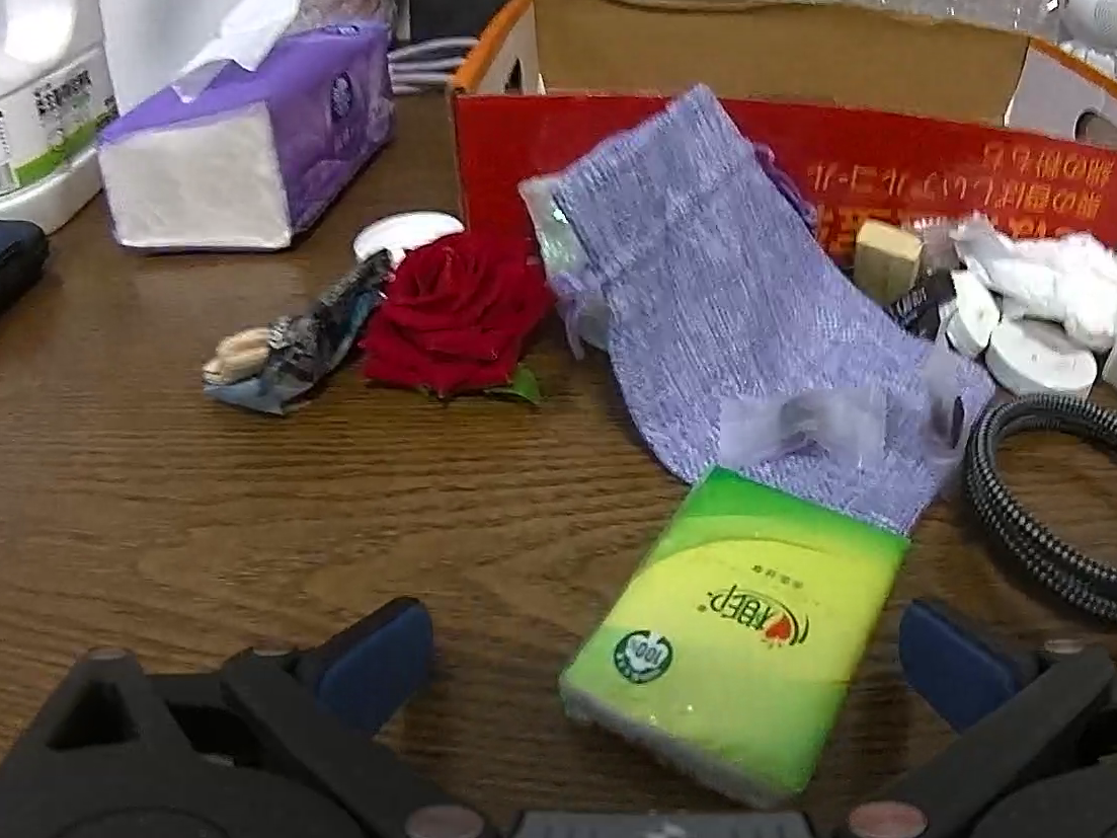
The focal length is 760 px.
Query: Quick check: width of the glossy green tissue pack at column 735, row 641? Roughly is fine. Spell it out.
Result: five centimetres
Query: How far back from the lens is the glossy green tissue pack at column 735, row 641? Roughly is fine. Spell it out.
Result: fourteen centimetres
